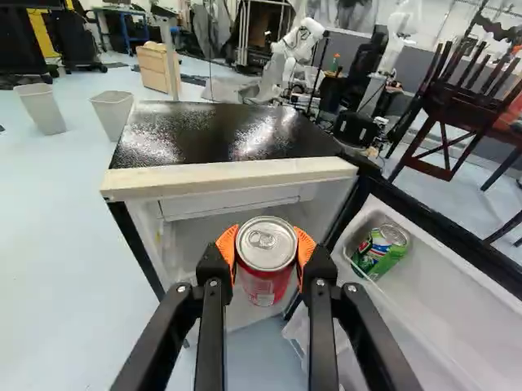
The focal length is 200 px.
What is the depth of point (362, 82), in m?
2.14
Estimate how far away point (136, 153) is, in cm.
32.1
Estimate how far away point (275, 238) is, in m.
0.16
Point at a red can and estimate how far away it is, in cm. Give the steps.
Location: (265, 239)
Edge pixels: (239, 261), (293, 261)
Span in the image = 293 − 239 = 54 px
Actual span ≈ 4.0 cm
Depth = focal length × actual span ÷ span in the image = 200 × 4.0 ÷ 54 = 14.8 cm
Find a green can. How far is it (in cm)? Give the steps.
Location: (385, 246)
Edge pixels: (362, 270), (401, 229)
Span in the image = √((401 − 362)² + (270 − 229)²) = 57 px
Actual span ≈ 10.6 cm
Depth = focal length × actual span ÷ span in the image = 200 × 10.6 ÷ 57 = 37.2 cm
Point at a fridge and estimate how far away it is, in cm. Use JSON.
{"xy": [449, 303], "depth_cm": 33.3}
